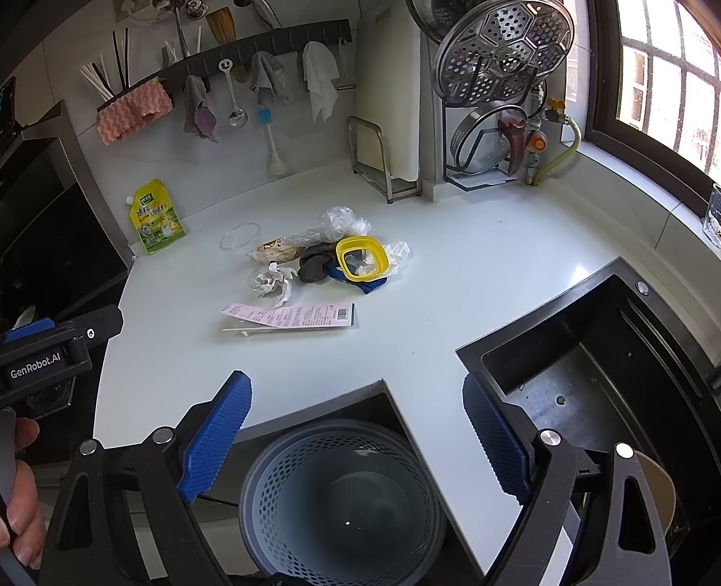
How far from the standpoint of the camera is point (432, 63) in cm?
35.2

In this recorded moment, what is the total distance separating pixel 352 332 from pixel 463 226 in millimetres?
305

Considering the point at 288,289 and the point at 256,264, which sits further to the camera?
the point at 256,264

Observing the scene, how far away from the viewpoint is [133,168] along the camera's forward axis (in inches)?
20.29

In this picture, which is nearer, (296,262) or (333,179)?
(296,262)

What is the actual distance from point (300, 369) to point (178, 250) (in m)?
0.499

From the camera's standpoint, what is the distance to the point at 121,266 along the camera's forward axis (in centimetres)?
57.8

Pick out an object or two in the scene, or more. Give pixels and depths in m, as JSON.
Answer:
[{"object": "bin", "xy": [342, 498], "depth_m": 0.485}]

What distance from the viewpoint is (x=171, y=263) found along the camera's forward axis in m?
0.580

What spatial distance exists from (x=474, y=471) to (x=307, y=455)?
26.1 cm

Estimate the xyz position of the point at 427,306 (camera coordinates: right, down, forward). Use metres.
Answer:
(0.092, 0.019, 0.398)

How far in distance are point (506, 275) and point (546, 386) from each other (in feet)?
0.832

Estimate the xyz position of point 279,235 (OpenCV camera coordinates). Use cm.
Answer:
(-16.4, -11.8, 57.4)

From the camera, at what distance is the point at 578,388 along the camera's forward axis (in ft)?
1.472

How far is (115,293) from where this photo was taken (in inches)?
21.52

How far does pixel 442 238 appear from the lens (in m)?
0.502

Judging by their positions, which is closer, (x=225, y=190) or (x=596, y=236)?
(x=596, y=236)

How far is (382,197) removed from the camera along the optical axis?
634 millimetres
